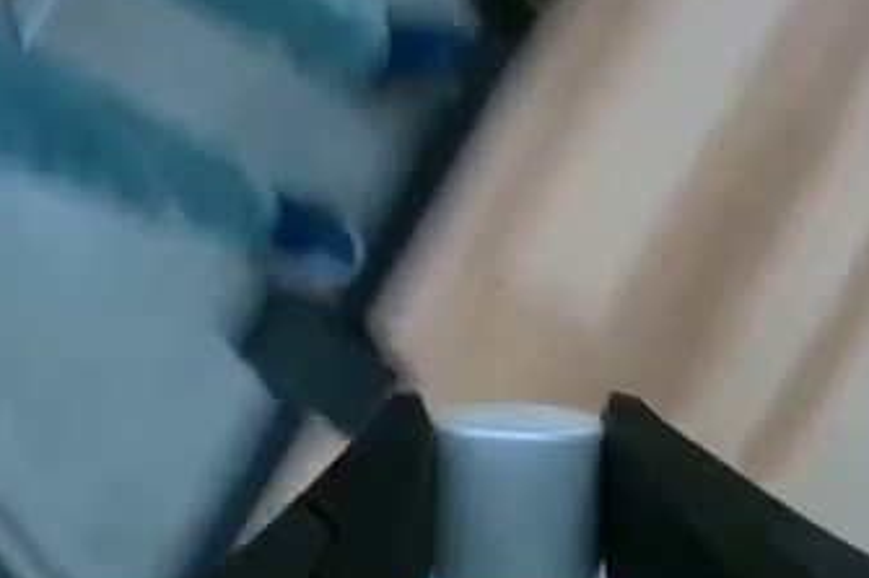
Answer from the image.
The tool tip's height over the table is 104 mm.
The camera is 209 mm above the table.
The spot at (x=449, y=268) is 0 mm above the table.
